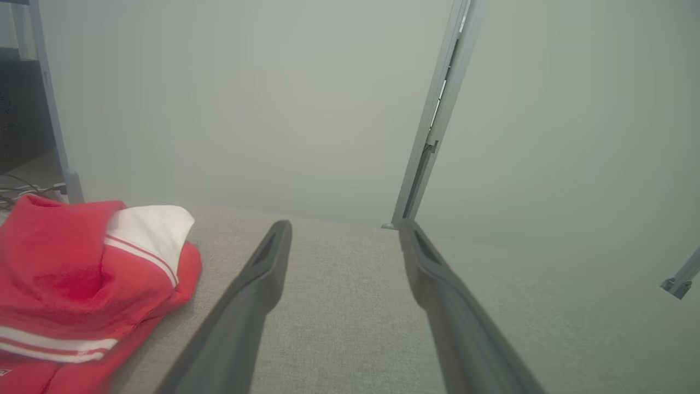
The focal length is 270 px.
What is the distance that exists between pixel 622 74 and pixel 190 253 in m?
0.989

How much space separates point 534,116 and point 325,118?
537mm

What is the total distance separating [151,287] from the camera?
209 millimetres

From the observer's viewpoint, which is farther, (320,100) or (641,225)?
(641,225)

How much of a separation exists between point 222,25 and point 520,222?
949mm

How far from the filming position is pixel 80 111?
0.678 meters

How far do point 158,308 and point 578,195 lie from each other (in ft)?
3.256

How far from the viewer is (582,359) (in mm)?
278

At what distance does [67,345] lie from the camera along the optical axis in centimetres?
16.5

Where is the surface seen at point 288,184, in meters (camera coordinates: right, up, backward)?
(-0.167, 0.020, -0.761)

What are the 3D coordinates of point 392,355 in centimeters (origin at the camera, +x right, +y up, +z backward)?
(4.0, -15.0, -24.8)

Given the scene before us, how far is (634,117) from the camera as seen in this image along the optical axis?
67.5cm

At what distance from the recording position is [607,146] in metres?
0.707

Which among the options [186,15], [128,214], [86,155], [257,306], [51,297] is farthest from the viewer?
[86,155]

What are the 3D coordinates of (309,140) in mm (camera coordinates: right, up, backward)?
(-100, 133, -710)

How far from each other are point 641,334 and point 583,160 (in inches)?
21.36

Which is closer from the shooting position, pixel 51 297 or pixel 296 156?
pixel 51 297

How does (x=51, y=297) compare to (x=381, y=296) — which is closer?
(x=51, y=297)

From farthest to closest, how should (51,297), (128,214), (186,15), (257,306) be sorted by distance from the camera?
1. (186,15)
2. (128,214)
3. (51,297)
4. (257,306)

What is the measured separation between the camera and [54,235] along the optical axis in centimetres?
19.0

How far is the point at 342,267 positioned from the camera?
0.356m

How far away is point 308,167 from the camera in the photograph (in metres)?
0.741

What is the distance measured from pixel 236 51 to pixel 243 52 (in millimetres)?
16
